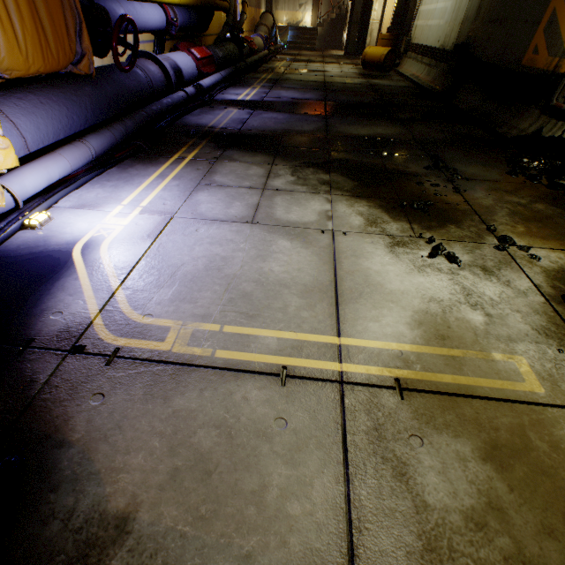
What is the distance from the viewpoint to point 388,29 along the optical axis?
1567 cm

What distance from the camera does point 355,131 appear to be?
5.02 meters

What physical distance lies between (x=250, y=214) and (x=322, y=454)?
2.14 metres

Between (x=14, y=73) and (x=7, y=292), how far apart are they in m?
2.79

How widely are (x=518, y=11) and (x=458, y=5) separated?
3.67 m

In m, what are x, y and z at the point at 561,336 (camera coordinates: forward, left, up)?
(1.77, -1.75, -0.34)

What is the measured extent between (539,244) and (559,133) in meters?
3.45

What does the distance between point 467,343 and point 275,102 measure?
22.3ft

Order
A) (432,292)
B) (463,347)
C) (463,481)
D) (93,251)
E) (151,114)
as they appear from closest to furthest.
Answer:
(463,481) → (463,347) → (432,292) → (93,251) → (151,114)

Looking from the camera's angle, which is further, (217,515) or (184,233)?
(184,233)

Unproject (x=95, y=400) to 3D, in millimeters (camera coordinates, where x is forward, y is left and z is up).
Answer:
(1378, 911, -575)

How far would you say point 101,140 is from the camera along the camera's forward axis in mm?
3438

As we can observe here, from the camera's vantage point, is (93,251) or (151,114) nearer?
(93,251)

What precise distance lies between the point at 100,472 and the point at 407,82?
1270 cm

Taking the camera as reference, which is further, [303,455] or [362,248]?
[362,248]

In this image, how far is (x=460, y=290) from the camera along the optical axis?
6.76ft

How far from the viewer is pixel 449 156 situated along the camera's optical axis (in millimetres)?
4227

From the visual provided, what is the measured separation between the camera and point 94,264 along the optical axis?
2121 millimetres

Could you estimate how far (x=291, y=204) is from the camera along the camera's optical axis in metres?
2.94

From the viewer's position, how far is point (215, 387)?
1.45 metres

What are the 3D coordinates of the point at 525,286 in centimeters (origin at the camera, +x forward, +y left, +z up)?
(212, -182, -3)

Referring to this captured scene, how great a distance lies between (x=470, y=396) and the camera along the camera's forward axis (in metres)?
1.47

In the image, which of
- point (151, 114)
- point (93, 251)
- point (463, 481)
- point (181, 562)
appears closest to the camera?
point (181, 562)
